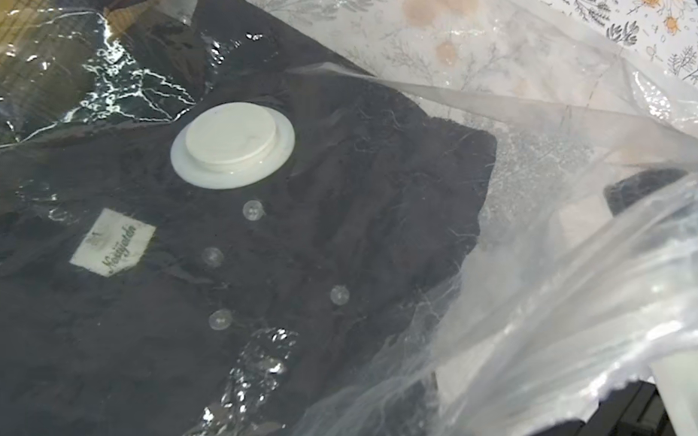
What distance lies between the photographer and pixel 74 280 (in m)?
0.240

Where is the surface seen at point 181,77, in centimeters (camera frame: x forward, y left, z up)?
(28.4, 8.5, 7.1)

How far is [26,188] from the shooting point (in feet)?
0.802

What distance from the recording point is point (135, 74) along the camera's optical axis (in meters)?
0.282

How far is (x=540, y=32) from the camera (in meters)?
0.406

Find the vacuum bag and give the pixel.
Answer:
(572, 293)

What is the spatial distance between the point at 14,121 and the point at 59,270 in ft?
0.242

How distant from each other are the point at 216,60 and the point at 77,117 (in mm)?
73

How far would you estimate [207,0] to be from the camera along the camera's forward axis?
0.321 metres

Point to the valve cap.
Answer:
[234, 143]

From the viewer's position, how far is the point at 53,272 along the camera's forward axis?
0.238 metres

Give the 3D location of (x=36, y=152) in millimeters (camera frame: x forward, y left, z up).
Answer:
(258, 137, 29)

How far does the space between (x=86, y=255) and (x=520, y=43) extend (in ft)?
1.089

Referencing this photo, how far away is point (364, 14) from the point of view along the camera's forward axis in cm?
37.5

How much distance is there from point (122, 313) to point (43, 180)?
6.4 centimetres

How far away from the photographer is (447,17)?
0.390 m
